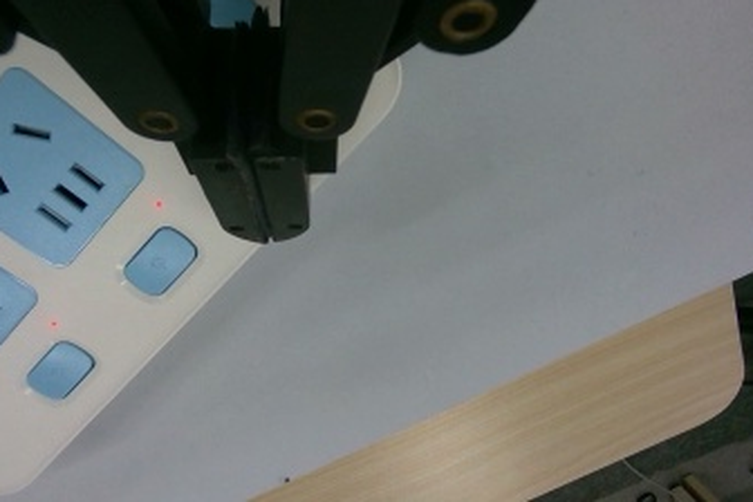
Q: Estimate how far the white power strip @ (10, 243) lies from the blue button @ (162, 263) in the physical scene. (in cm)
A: 3.5
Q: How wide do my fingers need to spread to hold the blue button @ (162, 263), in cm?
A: 1.1
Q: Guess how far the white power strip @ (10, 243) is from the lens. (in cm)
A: 11.2
